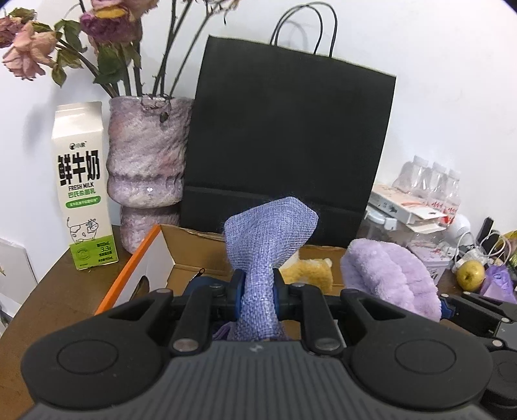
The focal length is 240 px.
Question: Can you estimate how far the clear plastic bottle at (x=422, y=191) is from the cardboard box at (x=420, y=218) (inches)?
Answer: 7.1 in

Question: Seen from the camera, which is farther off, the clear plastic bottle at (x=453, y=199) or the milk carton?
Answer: the clear plastic bottle

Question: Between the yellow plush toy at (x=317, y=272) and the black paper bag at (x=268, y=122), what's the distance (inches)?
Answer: 7.8 in

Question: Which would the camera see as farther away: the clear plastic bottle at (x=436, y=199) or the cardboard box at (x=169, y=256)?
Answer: the clear plastic bottle

